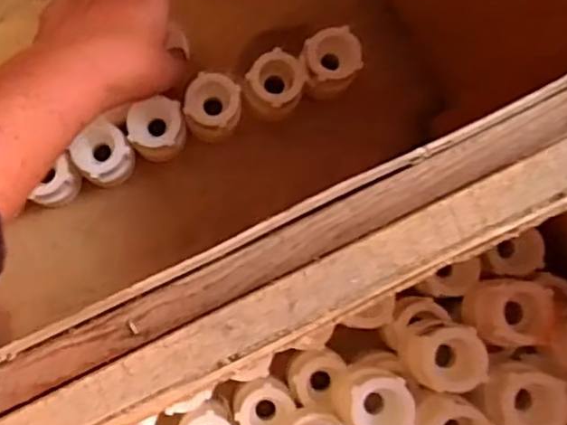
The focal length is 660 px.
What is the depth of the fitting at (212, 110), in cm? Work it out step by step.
Edge pixels: (212, 72), (212, 140)
Physical size ≈ 4.7 cm
Size in the image = 140 - 72 = 68 px
Depth = focal length × physical size / size in the image = 660 × 4.7 / 68 = 45.6 cm
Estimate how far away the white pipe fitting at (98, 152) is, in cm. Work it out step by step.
Edge pixels: (85, 128), (122, 181)
Physical size ≈ 4.5 cm
Size in the image = √((122 - 85)² + (181 - 128)²) = 65 px
Depth = focal length × physical size / size in the image = 660 × 4.5 / 65 = 45.7 cm
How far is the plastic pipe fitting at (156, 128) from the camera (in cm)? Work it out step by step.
Edge pixels: (157, 95), (157, 161)
Physical size ≈ 4.5 cm
Size in the image = 161 - 95 = 66 px
Depth = focal length × physical size / size in the image = 660 × 4.5 / 66 = 45.0 cm
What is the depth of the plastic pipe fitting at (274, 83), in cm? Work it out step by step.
Edge pixels: (275, 47), (275, 118)
Physical size ≈ 4.9 cm
Size in the image = 118 - 47 = 71 px
Depth = focal length × physical size / size in the image = 660 × 4.9 / 71 = 45.5 cm
